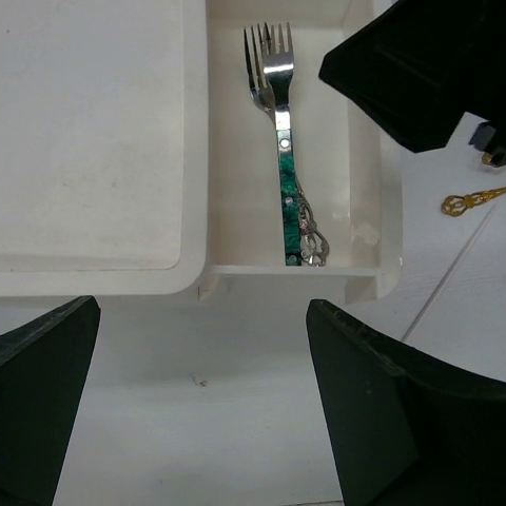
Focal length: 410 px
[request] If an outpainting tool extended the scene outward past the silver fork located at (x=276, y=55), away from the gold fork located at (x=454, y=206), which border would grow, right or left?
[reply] Left.
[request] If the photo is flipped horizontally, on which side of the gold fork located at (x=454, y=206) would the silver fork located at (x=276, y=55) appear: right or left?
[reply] Right.
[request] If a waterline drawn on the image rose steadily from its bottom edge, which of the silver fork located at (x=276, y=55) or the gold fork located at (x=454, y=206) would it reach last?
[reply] The silver fork.
